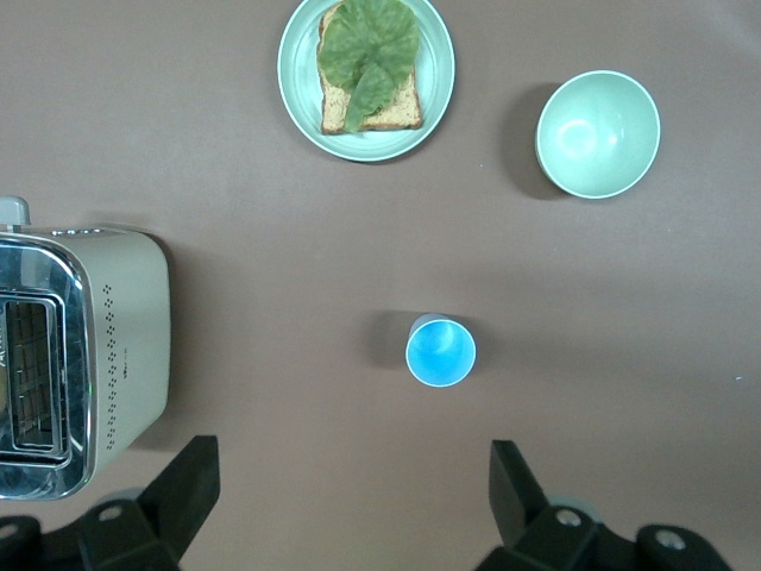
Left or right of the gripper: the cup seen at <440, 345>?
right
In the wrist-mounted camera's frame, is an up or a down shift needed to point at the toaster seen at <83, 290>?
up
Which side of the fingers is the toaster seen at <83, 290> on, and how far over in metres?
0.25 meters left
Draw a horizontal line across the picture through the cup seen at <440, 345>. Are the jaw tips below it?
yes
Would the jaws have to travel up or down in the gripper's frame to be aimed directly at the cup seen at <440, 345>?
down
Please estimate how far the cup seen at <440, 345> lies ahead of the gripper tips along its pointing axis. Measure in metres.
approx. 0.42 meters
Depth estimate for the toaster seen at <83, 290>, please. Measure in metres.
approx. 0.40 meters
